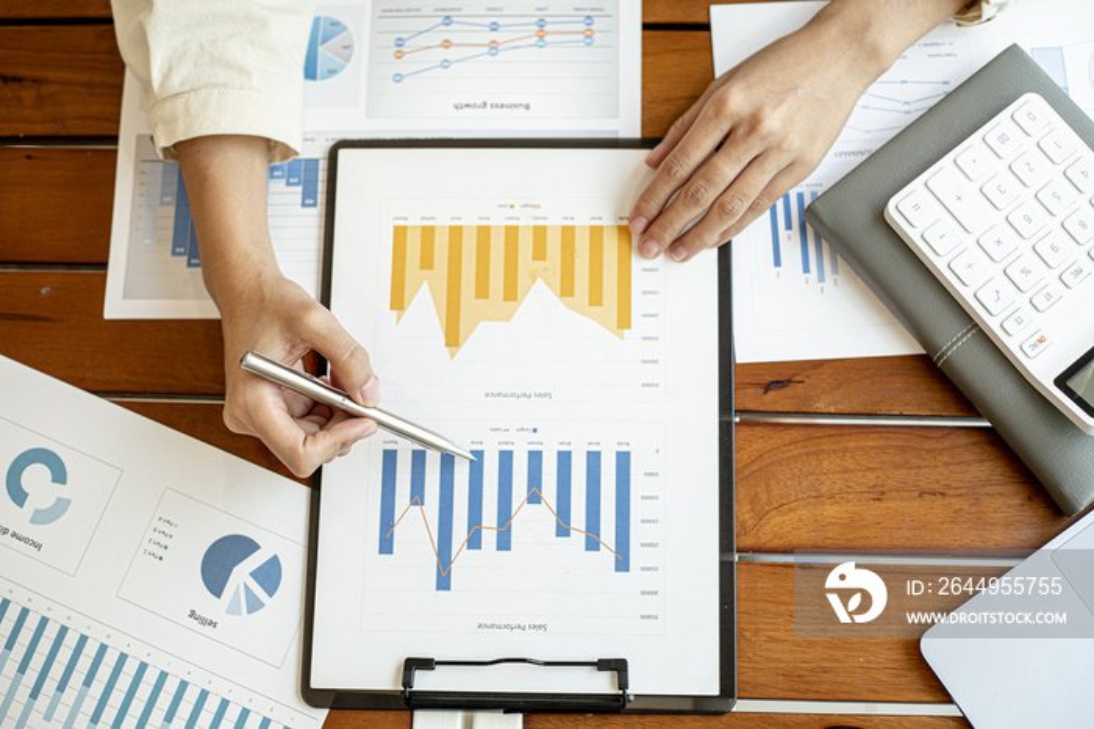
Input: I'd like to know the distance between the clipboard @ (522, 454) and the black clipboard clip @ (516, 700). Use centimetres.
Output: 13.3 centimetres
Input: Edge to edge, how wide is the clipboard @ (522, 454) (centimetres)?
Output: 23.5 centimetres
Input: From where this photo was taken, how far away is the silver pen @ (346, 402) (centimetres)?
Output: 51.4 centimetres
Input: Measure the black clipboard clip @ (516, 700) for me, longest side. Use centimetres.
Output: 12.0 centimetres
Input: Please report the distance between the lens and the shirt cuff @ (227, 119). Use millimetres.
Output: 544 millimetres
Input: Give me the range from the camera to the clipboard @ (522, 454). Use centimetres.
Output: 55.0 centimetres
